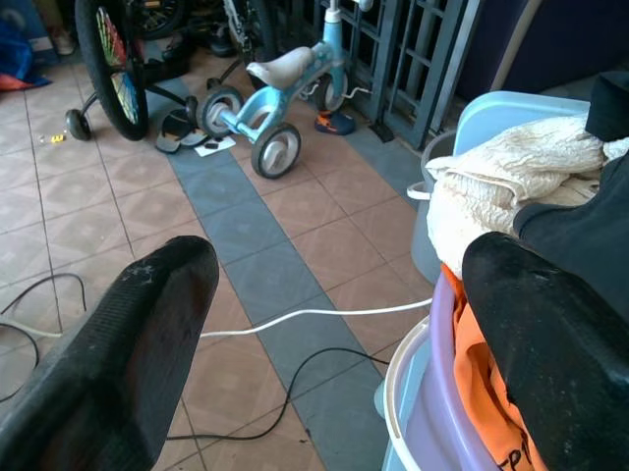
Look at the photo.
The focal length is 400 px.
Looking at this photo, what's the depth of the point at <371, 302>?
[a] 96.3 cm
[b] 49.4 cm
[a] 96.3 cm
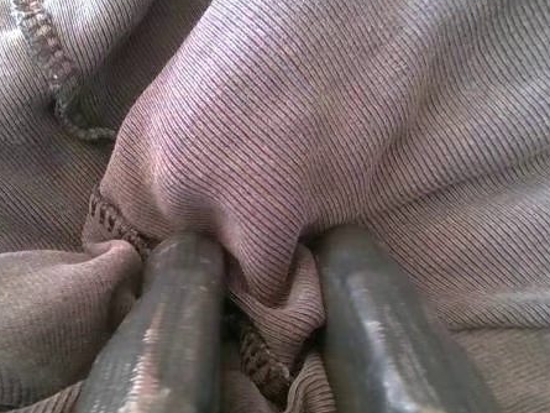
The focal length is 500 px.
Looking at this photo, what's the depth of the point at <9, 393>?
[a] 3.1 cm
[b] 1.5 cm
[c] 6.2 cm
[c] 6.2 cm
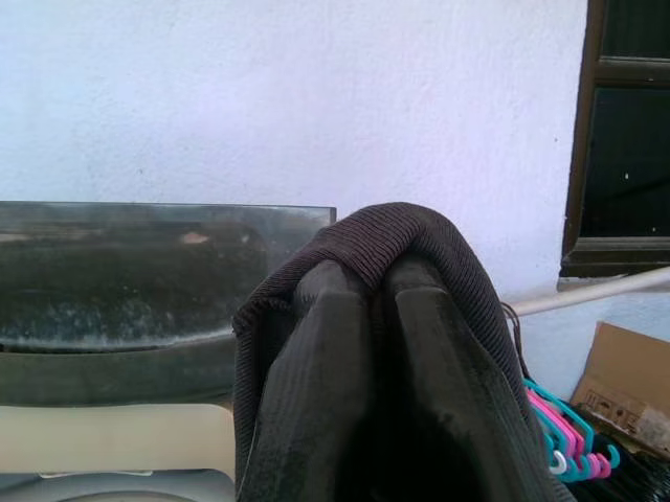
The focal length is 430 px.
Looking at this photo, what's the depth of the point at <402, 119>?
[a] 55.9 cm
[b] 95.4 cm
[a] 55.9 cm
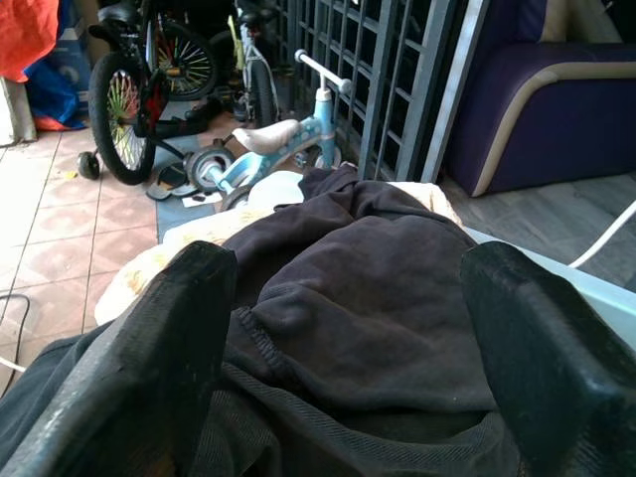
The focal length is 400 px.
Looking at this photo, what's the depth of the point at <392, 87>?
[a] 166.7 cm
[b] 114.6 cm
[b] 114.6 cm
